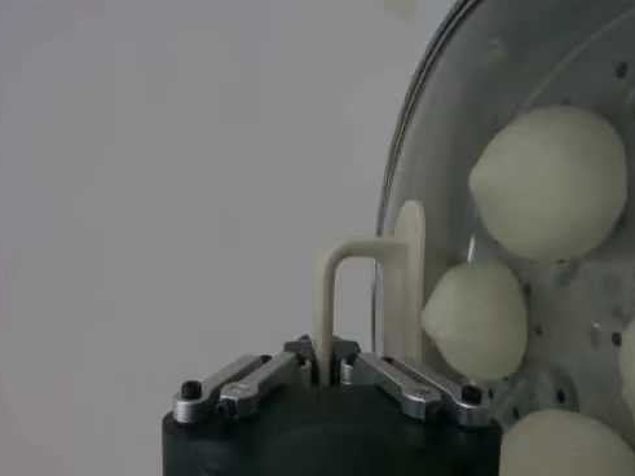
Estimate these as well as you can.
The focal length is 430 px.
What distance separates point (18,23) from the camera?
It's 0.453 m away.
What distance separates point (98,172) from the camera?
It's 0.449 m away.
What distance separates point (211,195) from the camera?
It's 0.461 m away.
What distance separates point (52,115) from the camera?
It's 0.451 m away.
